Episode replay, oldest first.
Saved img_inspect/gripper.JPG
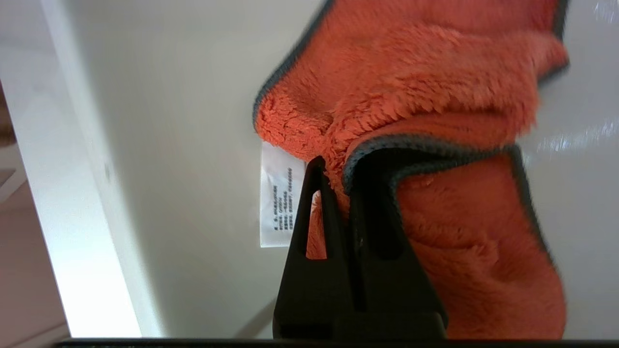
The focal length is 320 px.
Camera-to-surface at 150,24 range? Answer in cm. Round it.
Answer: 19
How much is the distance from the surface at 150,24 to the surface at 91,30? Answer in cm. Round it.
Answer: 7
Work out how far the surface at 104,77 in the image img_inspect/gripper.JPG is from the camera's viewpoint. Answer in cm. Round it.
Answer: 23
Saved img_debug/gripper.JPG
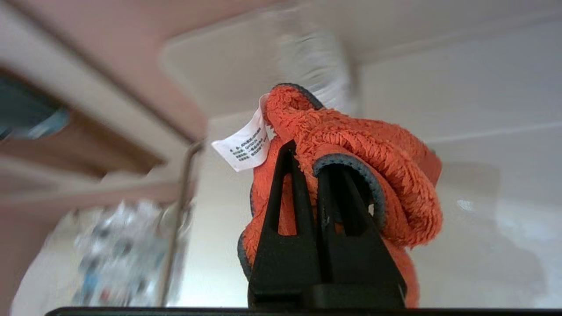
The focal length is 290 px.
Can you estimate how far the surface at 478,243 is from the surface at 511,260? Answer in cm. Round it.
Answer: 3
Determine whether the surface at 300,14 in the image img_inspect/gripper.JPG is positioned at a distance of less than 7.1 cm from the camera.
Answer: no
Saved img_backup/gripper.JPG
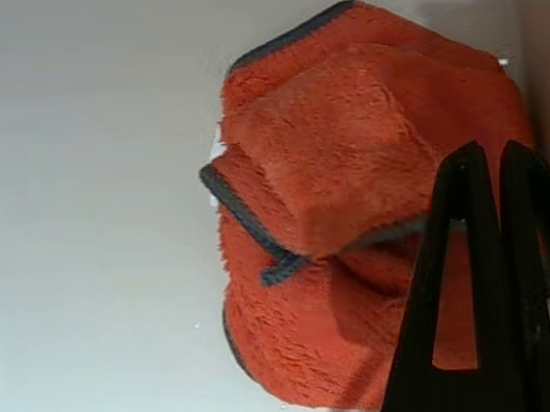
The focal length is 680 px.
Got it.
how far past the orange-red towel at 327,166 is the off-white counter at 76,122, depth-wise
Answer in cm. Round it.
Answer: 9
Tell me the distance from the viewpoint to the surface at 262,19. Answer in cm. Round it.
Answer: 26
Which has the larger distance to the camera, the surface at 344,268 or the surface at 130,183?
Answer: surface at 130,183
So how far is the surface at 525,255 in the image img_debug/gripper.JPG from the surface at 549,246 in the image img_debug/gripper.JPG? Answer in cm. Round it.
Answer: 2
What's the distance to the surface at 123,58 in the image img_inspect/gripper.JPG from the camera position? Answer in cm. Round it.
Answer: 21
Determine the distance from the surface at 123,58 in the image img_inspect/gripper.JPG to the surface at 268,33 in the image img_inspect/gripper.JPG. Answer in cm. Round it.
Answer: 12
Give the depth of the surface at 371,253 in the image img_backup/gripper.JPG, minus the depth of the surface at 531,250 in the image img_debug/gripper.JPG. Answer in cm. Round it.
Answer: -5
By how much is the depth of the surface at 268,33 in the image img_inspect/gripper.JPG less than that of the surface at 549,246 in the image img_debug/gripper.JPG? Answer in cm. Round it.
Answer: 9
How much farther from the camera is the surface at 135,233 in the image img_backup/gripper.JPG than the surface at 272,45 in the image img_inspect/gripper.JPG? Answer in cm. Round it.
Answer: 10
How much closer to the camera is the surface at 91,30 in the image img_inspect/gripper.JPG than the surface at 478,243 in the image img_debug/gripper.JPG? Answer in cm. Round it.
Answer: 4
